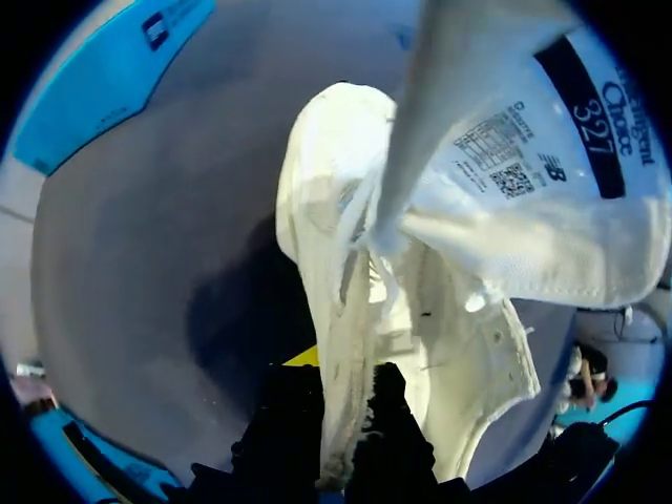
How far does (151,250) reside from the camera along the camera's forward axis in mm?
133

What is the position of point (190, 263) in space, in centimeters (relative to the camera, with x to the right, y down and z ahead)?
(-10.4, 0.4, 13.8)

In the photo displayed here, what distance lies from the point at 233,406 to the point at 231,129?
0.225 meters

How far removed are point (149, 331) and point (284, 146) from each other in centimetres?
18.5

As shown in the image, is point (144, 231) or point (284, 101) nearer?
point (144, 231)

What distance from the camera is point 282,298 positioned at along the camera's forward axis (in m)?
0.145

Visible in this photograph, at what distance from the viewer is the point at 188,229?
0.458 ft

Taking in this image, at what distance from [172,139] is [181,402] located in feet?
0.762

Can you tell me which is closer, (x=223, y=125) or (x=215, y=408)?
(x=215, y=408)

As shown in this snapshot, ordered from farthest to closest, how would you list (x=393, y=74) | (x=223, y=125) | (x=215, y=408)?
(x=393, y=74)
(x=223, y=125)
(x=215, y=408)

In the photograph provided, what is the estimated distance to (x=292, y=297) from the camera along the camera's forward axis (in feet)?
0.479

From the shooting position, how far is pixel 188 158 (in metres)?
0.145

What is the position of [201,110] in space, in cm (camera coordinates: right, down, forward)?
(-12.8, -14.1, 15.0)

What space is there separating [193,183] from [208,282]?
8.0 centimetres

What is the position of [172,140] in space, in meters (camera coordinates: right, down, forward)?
(-0.149, -0.108, 0.144)

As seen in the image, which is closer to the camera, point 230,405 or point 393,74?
point 230,405

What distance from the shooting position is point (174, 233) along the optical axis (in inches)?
5.42

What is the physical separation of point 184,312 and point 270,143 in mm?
146

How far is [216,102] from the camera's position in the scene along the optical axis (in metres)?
0.153

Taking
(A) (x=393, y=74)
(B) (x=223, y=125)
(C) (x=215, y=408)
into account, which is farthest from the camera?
(A) (x=393, y=74)

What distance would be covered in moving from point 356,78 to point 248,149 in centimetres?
13.9

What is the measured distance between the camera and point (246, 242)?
145 mm

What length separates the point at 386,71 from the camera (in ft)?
0.603
